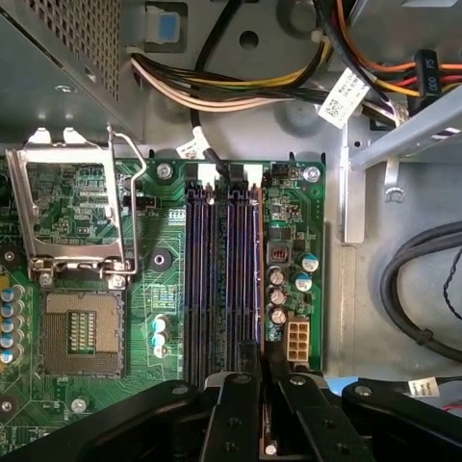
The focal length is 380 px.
need width of the open processor socket
(Unit: millimetres)
Something like 40 millimeters.
Quick one: depth of the ram (millimetres)?
Somewhere near 180 millimeters.
